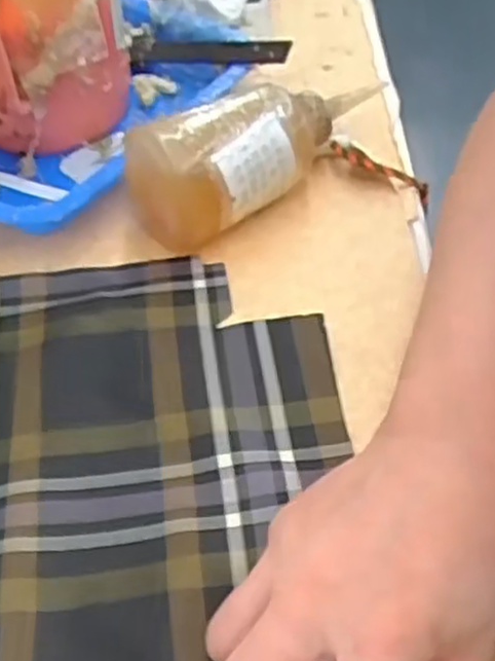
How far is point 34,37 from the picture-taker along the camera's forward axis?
1.392 ft

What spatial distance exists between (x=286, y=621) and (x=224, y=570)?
6.9cm

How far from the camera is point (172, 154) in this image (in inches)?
15.28

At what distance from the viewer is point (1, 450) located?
0.34 m

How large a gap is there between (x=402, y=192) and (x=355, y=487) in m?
0.23

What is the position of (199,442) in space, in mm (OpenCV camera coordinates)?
(-22, 51, 337)

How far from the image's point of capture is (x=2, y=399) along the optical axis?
1.185ft

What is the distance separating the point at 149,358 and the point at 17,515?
10.1 cm

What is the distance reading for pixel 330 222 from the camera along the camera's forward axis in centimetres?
43.2

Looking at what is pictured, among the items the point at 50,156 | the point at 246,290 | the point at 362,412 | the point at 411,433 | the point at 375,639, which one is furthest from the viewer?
the point at 50,156

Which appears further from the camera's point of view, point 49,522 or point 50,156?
point 50,156

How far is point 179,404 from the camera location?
0.35 metres

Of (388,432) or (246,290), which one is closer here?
(388,432)

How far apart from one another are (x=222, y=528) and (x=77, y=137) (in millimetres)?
291

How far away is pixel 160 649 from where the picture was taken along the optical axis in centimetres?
27.4

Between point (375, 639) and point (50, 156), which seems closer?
point (375, 639)

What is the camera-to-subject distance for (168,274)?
1.351 feet

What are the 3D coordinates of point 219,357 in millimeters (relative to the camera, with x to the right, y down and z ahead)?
(-14, 14, 372)

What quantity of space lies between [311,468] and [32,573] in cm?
12.6

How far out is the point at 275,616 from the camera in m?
0.23

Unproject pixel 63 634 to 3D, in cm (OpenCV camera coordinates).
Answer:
(-7.1, 11.7, 27.9)

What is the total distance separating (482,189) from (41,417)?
0.702ft

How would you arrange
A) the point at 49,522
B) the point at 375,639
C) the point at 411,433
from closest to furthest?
the point at 375,639 → the point at 411,433 → the point at 49,522
